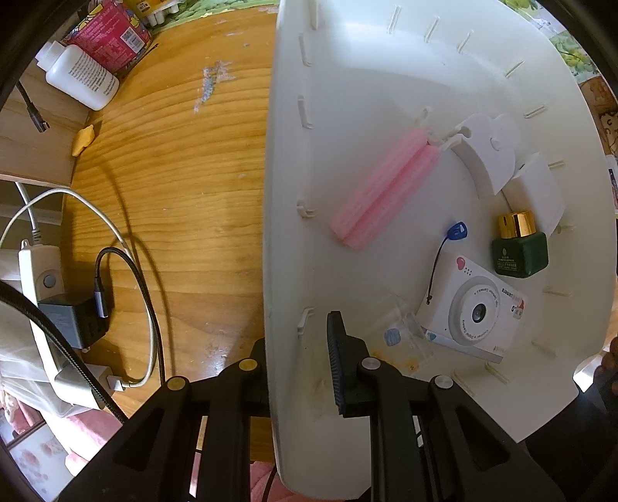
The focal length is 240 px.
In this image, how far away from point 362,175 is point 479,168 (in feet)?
0.529

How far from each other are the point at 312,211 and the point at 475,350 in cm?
26.8

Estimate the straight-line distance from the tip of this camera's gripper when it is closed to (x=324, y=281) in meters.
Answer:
0.129

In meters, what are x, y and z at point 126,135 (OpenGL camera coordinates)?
(-0.297, 0.200, -0.264)

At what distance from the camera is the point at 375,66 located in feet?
0.806

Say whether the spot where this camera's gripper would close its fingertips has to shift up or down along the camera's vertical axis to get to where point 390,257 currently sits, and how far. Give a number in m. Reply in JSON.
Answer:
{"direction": "up", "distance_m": 0.036}

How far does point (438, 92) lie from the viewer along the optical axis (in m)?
0.245

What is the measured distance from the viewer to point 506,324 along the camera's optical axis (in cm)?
22.4

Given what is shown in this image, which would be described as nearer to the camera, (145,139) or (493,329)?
(493,329)

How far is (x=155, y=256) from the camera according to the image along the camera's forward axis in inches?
10.74

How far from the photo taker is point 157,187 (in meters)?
0.268

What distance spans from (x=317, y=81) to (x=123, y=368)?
1.764 ft

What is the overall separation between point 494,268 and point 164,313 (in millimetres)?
457

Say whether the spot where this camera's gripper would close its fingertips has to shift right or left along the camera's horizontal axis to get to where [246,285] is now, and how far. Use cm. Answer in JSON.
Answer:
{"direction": "left", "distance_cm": 7.3}

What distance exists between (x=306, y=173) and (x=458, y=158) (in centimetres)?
20.6

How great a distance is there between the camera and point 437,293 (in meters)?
0.233

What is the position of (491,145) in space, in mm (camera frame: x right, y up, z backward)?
(241, 149, -219)

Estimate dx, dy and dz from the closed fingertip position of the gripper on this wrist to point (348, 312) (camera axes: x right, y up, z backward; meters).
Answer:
(0.045, -0.026, -0.128)

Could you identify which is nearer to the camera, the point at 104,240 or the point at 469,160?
the point at 469,160

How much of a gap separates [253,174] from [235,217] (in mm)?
57

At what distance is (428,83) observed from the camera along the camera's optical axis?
0.803 feet

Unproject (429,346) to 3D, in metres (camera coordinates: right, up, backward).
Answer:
(0.146, -0.106, -0.247)

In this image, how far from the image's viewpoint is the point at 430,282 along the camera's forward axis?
0.824ft

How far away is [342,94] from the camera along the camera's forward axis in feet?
0.816
